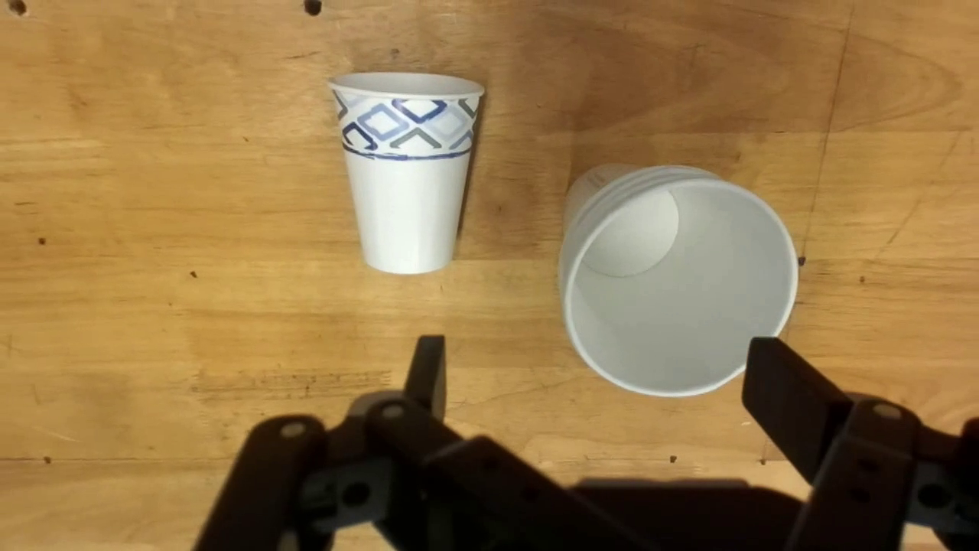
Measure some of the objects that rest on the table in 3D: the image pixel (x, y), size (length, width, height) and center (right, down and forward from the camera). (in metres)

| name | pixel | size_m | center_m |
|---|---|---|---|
| white paper cup | [407, 139] | [0.098, 0.067, 0.073] | [-0.041, -0.054, 0.300] |

